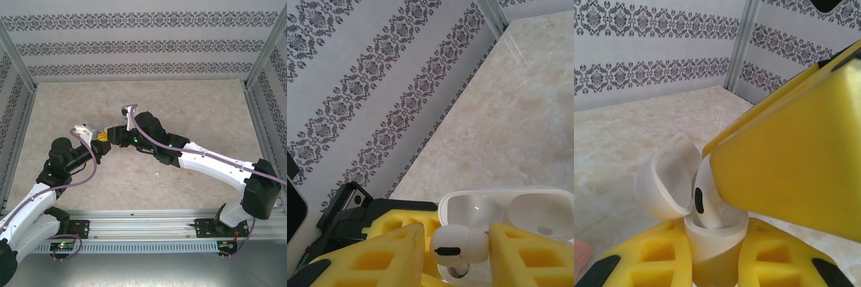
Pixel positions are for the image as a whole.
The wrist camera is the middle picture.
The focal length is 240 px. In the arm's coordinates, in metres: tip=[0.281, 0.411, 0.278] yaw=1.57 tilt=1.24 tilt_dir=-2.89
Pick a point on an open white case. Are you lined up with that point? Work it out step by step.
Open white case: pixel (512, 212)
Spot straight below the gripper: (457, 234)
Error right in the image ≈ 0.019 m
Error up in the image ≈ 0.008 m
Image right, in the arm's axes = (cos(yaw), sin(yaw)) = (cos(1.57), sin(1.57)) = (0.001, 1.000)
Image up, in the arm's axes = (-sin(yaw), cos(yaw)) = (-1.000, 0.001)
Move = error right * image right + error up * image up = 0.019 * (0.001, 1.000) + 0.008 * (-1.000, 0.001) = (-0.008, 0.019) m
Target = tip + move = (0.281, 0.411) + (-0.008, 0.019) = (0.273, 0.430) m
Length of the move = sqrt((-0.008)^2 + 0.019^2) = 0.021 m
Lined up (within 0.02 m)? 0.021 >= 0.02, so no
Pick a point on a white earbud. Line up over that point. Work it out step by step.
White earbud: pixel (462, 246)
Spot straight below the gripper: (457, 234)
Error right in the image ≈ 0.006 m
Error up in the image ≈ -0.007 m
Image right, in the arm's axes = (cos(yaw), sin(yaw)) = (cos(1.57), sin(1.57)) = (0.001, 1.000)
Image up, in the arm's axes = (-sin(yaw), cos(yaw)) = (-1.000, 0.001)
Move = error right * image right + error up * image up = 0.006 * (0.001, 1.000) + (-0.007) * (-1.000, 0.001) = (0.007, 0.006) m
Target = tip + move = (0.281, 0.411) + (0.007, 0.006) = (0.288, 0.417) m
Length of the move = sqrt(0.007^2 + 0.006^2) = 0.009 m
Lined up before the move (within 0.02 m)? 0.009 < 0.02, so yes
